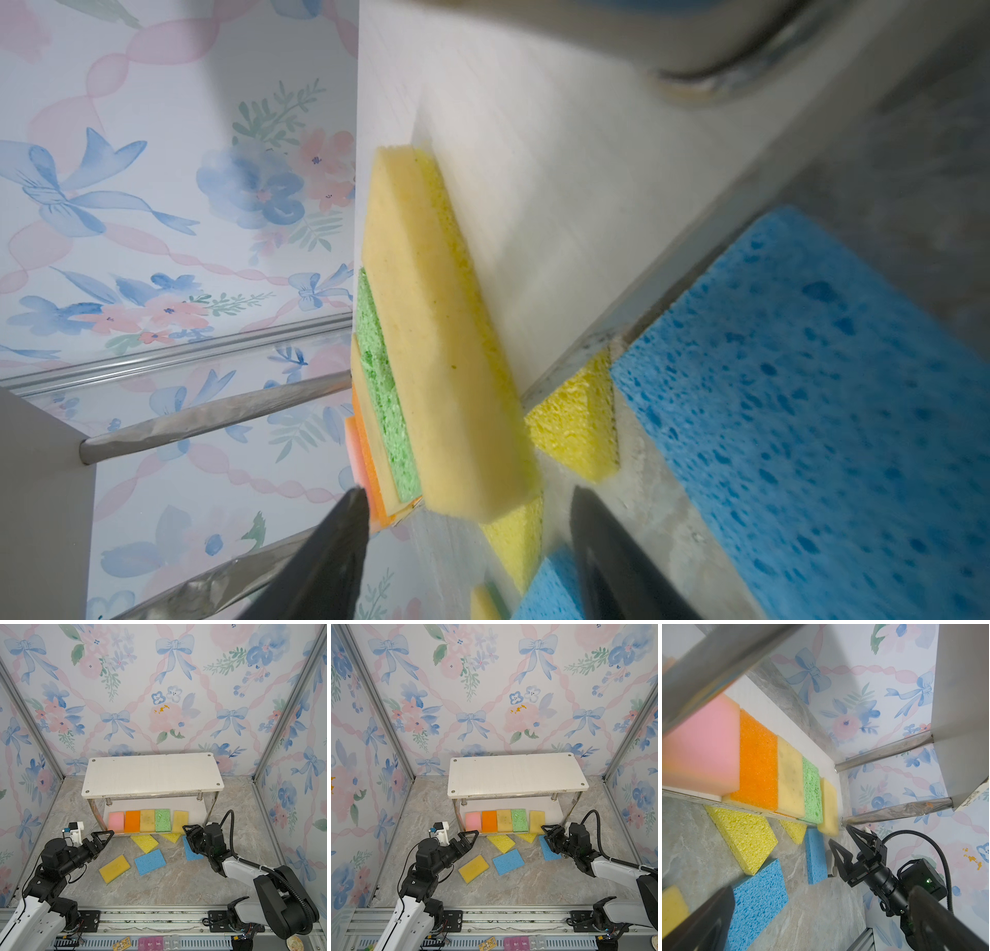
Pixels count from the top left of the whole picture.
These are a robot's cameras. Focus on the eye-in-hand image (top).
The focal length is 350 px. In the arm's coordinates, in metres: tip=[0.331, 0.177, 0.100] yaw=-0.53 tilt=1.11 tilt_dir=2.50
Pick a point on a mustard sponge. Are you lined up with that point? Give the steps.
Mustard sponge: pixel (429, 333)
Spot straight below the gripper: (501, 497)
Gap right in the image ≈ -0.036 m
Gap up in the image ≈ 0.034 m
Image right, in the arm's axes = (cos(yaw), sin(yaw)) = (cos(-0.53), sin(-0.53)) = (0.863, -0.506)
Image up, in the arm's axes = (-sin(yaw), cos(yaw)) = (0.506, 0.863)
Move = gap right * image right + gap up * image up = -0.036 * (0.863, -0.506) + 0.034 * (0.506, 0.863) = (-0.014, 0.048) m
Target = tip + move = (0.331, 0.177) + (-0.014, 0.048) = (0.317, 0.225) m
Distance to move = sqrt((-0.014)^2 + 0.048^2) = 0.050 m
Lined up (within 0.02 m)? 0.050 >= 0.02, so no
